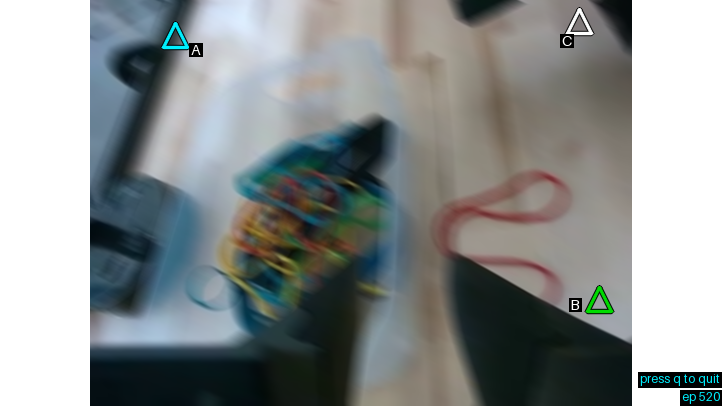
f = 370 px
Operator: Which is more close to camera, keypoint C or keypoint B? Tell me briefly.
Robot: Looks like keypoint B.
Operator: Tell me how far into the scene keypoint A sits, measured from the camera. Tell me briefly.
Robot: Somewhere near 0.511 metres.
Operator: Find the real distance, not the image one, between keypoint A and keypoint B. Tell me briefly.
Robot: Somewhere around 0.575 metres.
